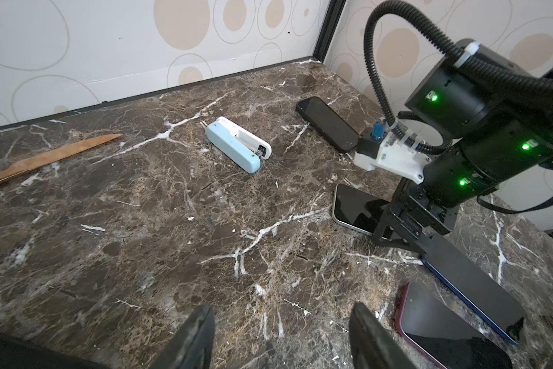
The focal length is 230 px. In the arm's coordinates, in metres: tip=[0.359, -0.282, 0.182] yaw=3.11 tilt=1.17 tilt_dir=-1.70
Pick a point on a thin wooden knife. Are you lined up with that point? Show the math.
Thin wooden knife: at (18, 167)
Spot straight below the gripper: (238, 358)
Offset right in the image ≈ -0.280 m
Offset up in the image ≈ 0.169 m
Image right, in the arm's axes = (cos(yaw), sin(yaw)) = (cos(3.11), sin(3.11)) = (-1.000, 0.032)
Image up, in the arm's axes = (-sin(yaw), cos(yaw)) = (-0.032, -1.000)
Move = offset right · image right + offset up · image up = -0.280 · (-1.000, 0.032) + 0.169 · (-0.032, -1.000) = (0.275, -0.178) m
New position = tip + move = (0.359, -0.282) + (0.275, -0.178) = (0.634, -0.460) m
Distance to move = √(0.275² + (-0.178)²) = 0.328 m
Lined up (within 0.02 m)? 0.328 ≥ 0.02, so no
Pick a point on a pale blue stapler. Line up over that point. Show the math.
Pale blue stapler: at (242, 146)
Spot straight below the gripper: (238, 358)
Offset right in the image ≈ -0.025 m
Offset up in the image ≈ 0.244 m
Image right, in the arm's axes = (cos(yaw), sin(yaw)) = (cos(3.11), sin(3.11)) = (-1.000, 0.032)
Image up, in the arm's axes = (-sin(yaw), cos(yaw)) = (-0.032, -1.000)
Move = offset right · image right + offset up · image up = -0.025 · (-1.000, 0.032) + 0.244 · (-0.032, -1.000) = (0.017, -0.245) m
New position = tip + move = (0.359, -0.282) + (0.017, -0.245) = (0.376, -0.527) m
Distance to move = √(0.017² + (-0.245)²) = 0.246 m
Lined up before moving (within 0.02 m)? 0.246 ≥ 0.02, so no
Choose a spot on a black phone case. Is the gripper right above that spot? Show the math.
Black phone case: at (343, 149)
Spot straight below the gripper: (238, 358)
Offset right in the image ≈ 0.164 m
Offset up in the image ≈ 0.308 m
Image right, in the arm's axes = (cos(yaw), sin(yaw)) = (cos(3.11), sin(3.11)) = (-1.000, 0.032)
Image up, in the arm's axes = (-sin(yaw), cos(yaw)) = (-0.032, -1.000)
Move = offset right · image right + offset up · image up = 0.164 · (-1.000, 0.032) + 0.308 · (-0.032, -1.000) = (-0.174, -0.303) m
New position = tip + move = (0.359, -0.282) + (-0.174, -0.303) = (0.185, -0.585) m
Distance to move = √((-0.174)² + (-0.303)²) = 0.349 m
Lined up (within 0.02 m)? 0.349 ≥ 0.02, so no
